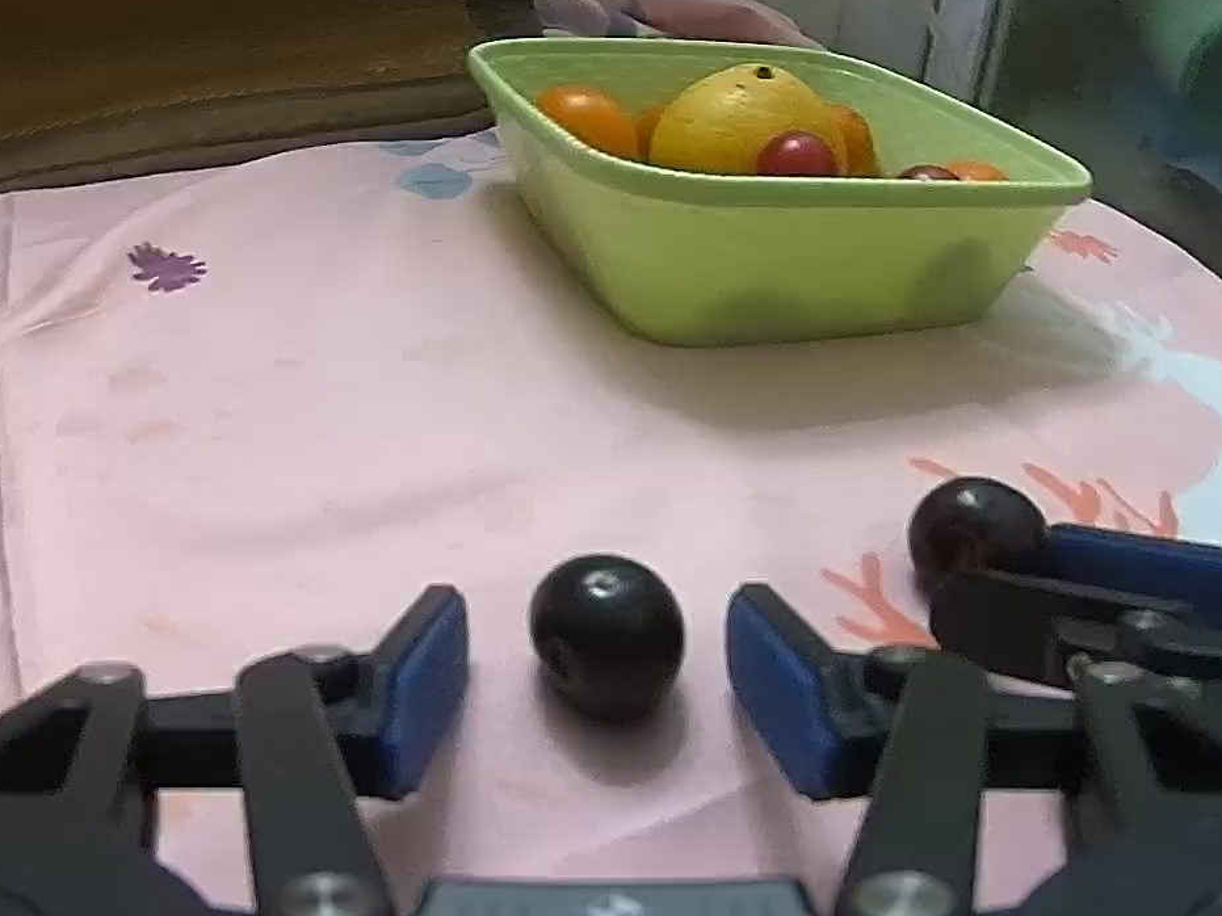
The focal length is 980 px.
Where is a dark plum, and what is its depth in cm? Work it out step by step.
Location: (607, 638)
Edge pixels: (532, 641), (684, 641)
Apparent size = 684 − 532 = 152 px
True size ≈ 2.4 cm
Distance from the camera = focal length × true size ÷ apparent size = 980 × 2.4 ÷ 152 = 15.5 cm
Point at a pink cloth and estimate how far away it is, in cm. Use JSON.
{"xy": [276, 399], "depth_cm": 22.6}
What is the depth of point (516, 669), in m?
0.166
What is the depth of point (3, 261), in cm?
27.3
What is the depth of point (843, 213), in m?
0.242
